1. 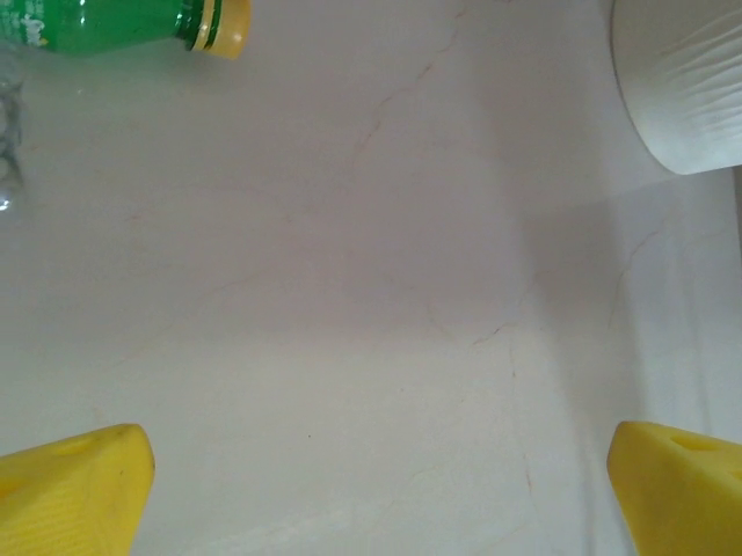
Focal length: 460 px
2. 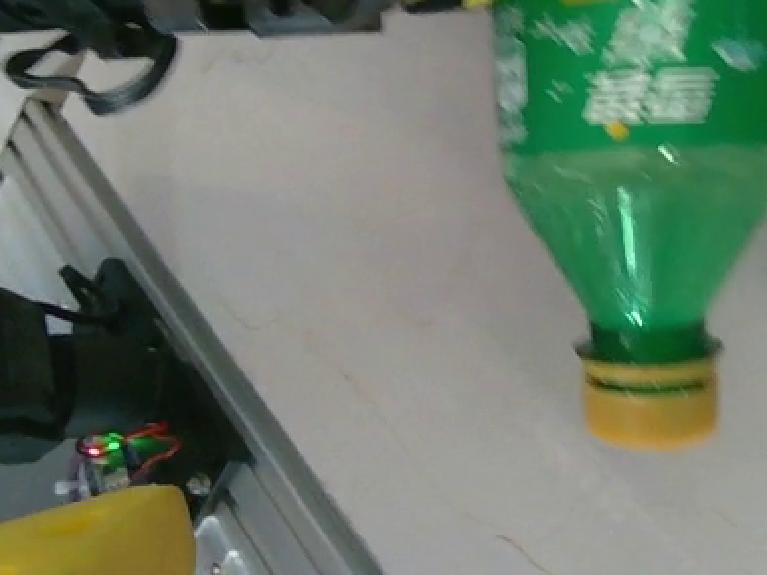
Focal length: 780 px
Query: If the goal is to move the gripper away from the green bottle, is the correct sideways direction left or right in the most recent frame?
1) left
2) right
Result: 1)
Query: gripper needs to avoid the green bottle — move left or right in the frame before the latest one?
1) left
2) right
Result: 2)
